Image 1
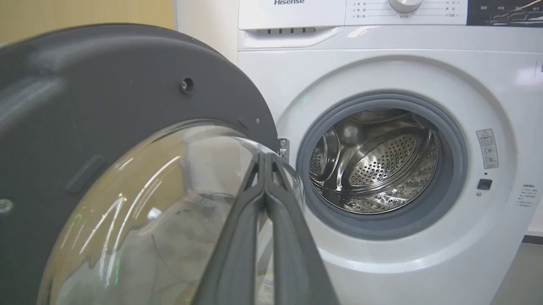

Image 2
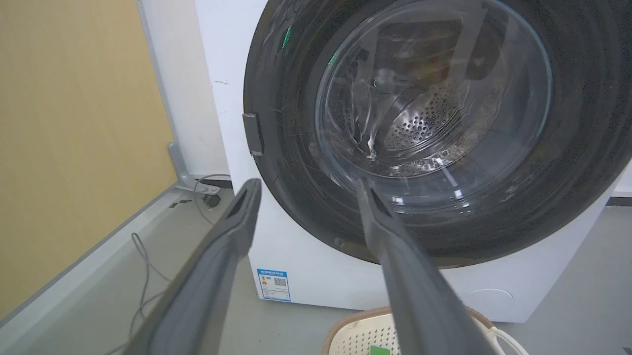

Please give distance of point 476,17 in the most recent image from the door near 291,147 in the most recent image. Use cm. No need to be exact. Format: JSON {"answer_cm": 29}
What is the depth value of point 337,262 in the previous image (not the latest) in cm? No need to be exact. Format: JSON {"answer_cm": 50}
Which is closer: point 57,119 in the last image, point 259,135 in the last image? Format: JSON {"answer": "point 259,135 in the last image"}
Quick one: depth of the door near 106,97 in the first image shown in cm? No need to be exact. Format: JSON {"answer_cm": 16}
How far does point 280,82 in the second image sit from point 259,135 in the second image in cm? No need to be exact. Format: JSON {"answer_cm": 8}
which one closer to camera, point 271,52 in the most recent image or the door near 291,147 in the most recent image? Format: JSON {"answer": "point 271,52 in the most recent image"}
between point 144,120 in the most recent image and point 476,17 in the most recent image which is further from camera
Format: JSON {"answer": "point 144,120 in the most recent image"}
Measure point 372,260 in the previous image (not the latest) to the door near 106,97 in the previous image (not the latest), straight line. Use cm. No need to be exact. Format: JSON {"answer_cm": 59}
